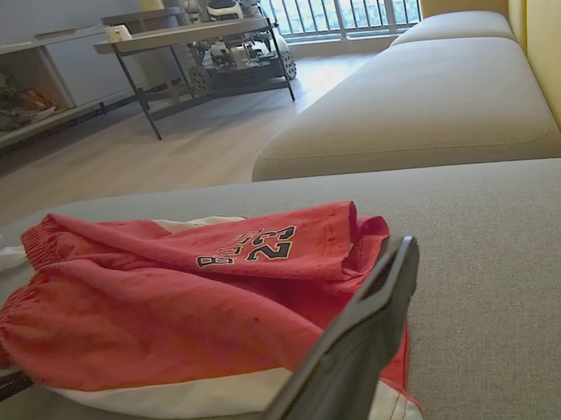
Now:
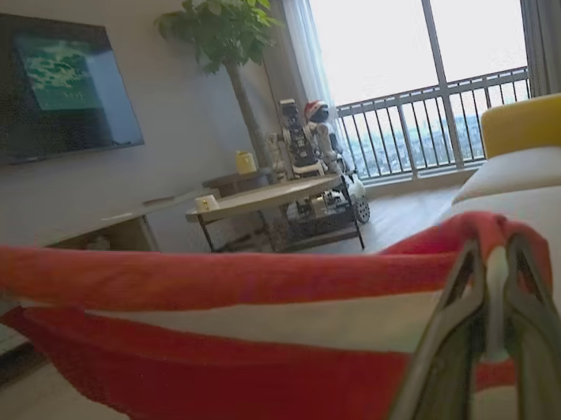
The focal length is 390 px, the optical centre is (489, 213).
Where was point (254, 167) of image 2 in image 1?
[161, 5]
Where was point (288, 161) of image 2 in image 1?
[201, 0]
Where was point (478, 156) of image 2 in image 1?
[413, 21]
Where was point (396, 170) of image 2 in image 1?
[322, 29]
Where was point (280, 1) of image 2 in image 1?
out of view
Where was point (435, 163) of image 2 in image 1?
[366, 24]
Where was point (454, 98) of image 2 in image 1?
out of view
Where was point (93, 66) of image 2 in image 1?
out of view
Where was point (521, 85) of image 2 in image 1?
out of view
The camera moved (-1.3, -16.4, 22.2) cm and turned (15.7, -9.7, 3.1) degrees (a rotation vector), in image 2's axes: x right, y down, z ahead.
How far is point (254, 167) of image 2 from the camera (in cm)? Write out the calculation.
In image 1: (161, 5)
Lens distortion: too large to triangulate
Depth by eye ~ 288.5 cm
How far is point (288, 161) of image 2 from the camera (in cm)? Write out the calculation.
In image 1: (201, 0)
Lens distortion: too large to triangulate
Depth by eye ~ 275.8 cm
